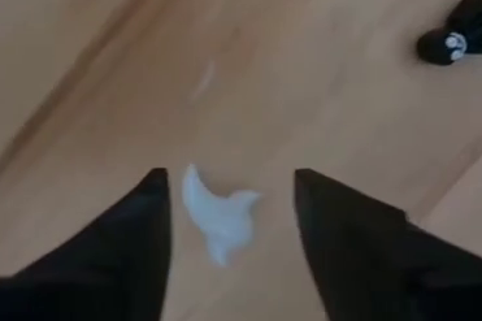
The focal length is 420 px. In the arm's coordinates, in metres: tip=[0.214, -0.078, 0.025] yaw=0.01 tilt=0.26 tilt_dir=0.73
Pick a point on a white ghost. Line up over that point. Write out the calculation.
White ghost: at (218, 213)
Where the gripper would land: (212, 150)
Gap right in the image ≈ 0.003 m
Gap up in the image ≈ -0.024 m
Image right, in the arm's axes = (cos(yaw), sin(yaw)) = (cos(0.01), sin(0.01)) = (1.000, 0.010)
Image up, in the arm's axes = (-sin(yaw), cos(yaw)) = (-0.010, 1.000)
Move = gap right × image right + gap up × image up = 0.003 × (1.000, 0.010) + (-0.024) × (-0.010, 1.000) = (0.003, -0.024) m
Goal = tip + move = (0.214, -0.078) + (0.003, -0.024) = (0.217, -0.102) m
Length of the move = √(0.003² + (-0.024)²) = 0.024 m
Lined up before the move (within 0.02 m)? 0.024 ≥ 0.02, so no
